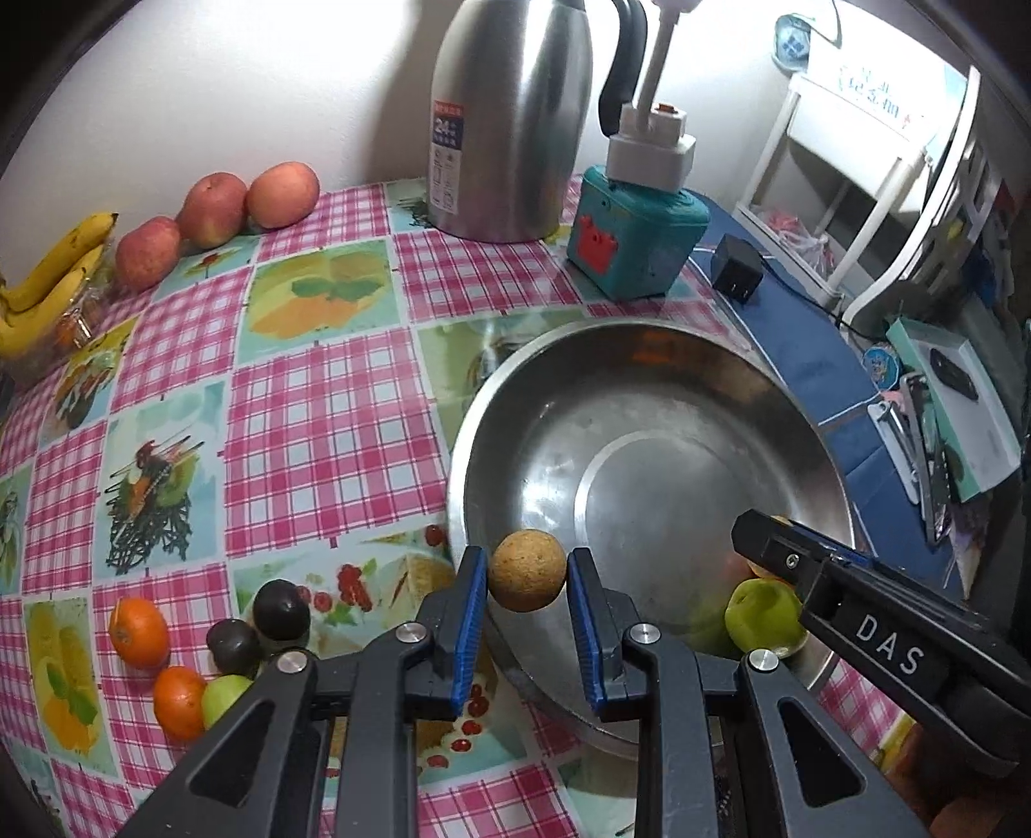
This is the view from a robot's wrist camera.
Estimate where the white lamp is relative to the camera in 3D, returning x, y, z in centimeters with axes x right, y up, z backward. (7.6, 17.4, -17.8)
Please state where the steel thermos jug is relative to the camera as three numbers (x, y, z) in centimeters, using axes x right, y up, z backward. (-0.9, 23.0, -20.4)
